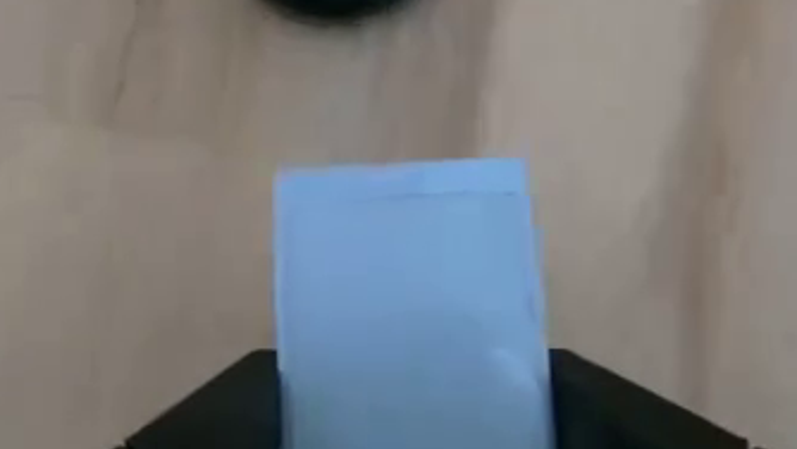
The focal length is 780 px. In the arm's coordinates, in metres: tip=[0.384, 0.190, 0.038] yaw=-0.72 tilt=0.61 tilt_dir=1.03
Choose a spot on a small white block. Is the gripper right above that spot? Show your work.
Small white block: at (414, 388)
Spot straight below the gripper: (408, 376)
Offset right in the image ≈ 0.001 m
Offset up in the image ≈ -0.003 m
Image right, in the arm's axes = (cos(yaw), sin(yaw)) = (cos(-0.72), sin(-0.72)) = (0.752, -0.659)
Image up, in the arm's axes = (-sin(yaw), cos(yaw)) = (0.659, 0.752)
Move = offset right · image right + offset up · image up = 0.001 · (0.752, -0.659) + (-0.003) · (0.659, 0.752) = (-0.001, -0.003) m
Goal = tip + move = (0.384, 0.190) + (-0.001, -0.003) = (0.383, 0.187) m
Length of the move = √((-0.001)² + (-0.003)²) = 0.003 m
Lined up (within 0.02 m)? 0.003 < 0.02, so yes
